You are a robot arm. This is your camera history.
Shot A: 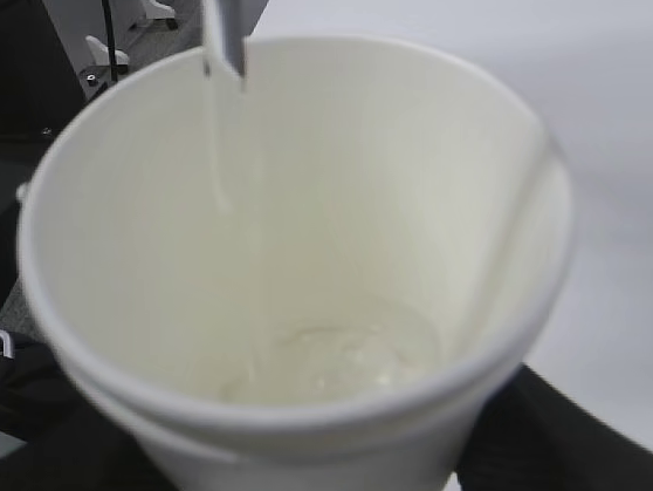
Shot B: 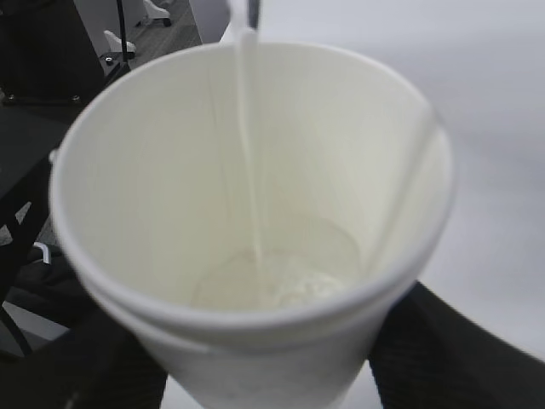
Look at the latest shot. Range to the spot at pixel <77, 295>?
approx. 34 in
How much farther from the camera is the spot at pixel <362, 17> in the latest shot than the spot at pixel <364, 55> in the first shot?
18 in
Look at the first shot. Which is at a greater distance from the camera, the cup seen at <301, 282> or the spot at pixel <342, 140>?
the cup seen at <301, 282>
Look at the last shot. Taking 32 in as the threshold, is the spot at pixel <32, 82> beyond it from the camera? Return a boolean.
false
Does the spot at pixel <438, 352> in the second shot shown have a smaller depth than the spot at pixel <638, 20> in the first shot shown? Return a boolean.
true
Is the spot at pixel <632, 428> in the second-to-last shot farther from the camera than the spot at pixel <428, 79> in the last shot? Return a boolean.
false
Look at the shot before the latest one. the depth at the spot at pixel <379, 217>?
approx. 5 in
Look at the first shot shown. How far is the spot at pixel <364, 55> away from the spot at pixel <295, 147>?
approx. 1 in
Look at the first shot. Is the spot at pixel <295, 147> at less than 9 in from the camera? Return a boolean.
true
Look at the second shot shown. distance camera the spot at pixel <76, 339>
approx. 3 in
